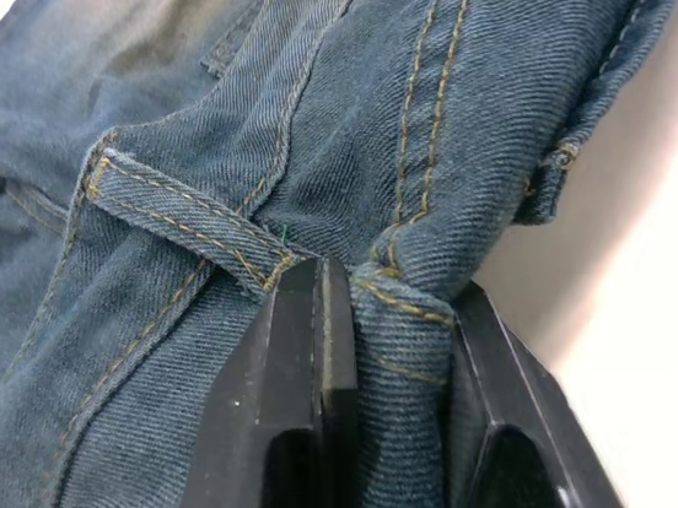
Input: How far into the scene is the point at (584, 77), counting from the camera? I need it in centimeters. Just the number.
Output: 8.1
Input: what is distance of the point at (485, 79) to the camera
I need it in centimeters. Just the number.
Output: 8.0
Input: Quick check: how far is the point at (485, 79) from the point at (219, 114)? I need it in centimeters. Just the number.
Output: 7.0
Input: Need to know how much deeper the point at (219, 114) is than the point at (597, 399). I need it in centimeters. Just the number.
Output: 3.1
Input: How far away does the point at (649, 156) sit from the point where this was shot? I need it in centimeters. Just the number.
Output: 10.6
